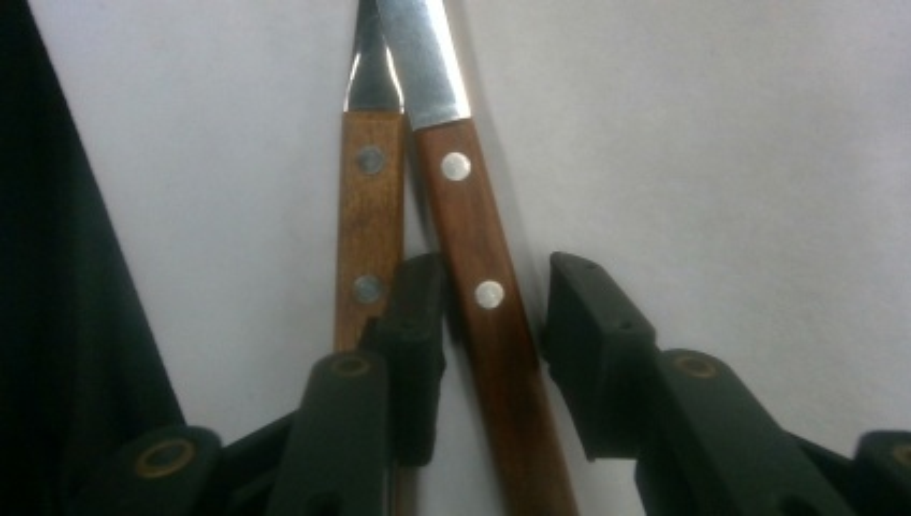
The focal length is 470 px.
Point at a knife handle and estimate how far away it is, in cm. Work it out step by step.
Location: (463, 205)
Edge pixels: (464, 330), (524, 314)
Apparent span = sqrt((524 - 464)^2 + (330 - 314)^2) = 62 px
True span ≈ 1.2 cm
Distance from the camera = focal length * true span / apparent span = 470 * 1.2 / 62 = 9.1 cm
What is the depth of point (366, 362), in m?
0.07
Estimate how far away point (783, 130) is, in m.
0.11
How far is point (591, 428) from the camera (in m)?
0.07
